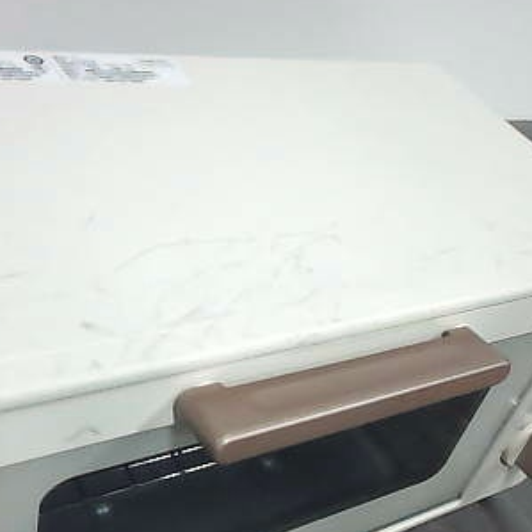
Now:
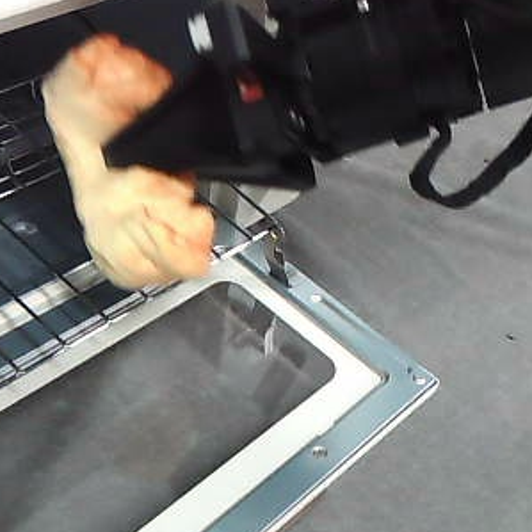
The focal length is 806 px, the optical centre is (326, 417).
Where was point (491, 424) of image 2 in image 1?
out of view
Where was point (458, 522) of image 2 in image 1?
out of view
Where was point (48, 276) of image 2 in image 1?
[282, 522]
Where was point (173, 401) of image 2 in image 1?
out of view
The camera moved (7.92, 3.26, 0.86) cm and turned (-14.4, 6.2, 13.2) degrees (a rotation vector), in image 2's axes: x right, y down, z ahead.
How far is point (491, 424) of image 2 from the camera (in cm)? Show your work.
Match in image 1: out of view, so can't triangulate
Depth ≈ 47.9 cm
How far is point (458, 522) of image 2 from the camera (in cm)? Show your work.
Match in image 1: out of view, so can't triangulate
Depth ≈ 43.5 cm
